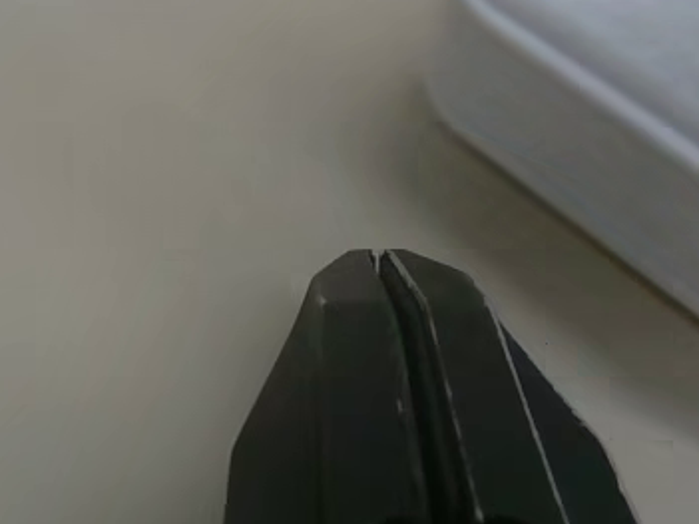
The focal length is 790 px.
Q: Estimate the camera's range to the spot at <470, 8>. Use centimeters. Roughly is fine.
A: 10 cm
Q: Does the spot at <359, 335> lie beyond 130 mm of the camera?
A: no
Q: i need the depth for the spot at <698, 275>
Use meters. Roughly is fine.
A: 0.10 m
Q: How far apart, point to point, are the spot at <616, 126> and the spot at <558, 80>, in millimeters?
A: 8 mm
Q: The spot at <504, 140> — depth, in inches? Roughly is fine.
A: 4 in
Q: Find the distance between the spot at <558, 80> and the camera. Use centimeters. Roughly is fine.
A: 9 cm
